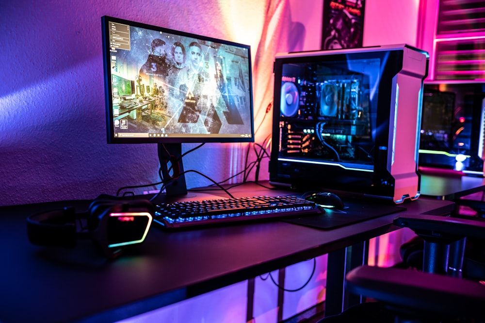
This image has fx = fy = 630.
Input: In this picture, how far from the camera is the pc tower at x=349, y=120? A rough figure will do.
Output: 2.1 m.
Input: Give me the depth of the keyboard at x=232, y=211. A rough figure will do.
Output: 1.6 m.
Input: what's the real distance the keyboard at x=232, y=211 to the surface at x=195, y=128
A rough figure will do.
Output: 0.4 m.
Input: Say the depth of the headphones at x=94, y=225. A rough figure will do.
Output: 1.3 m.
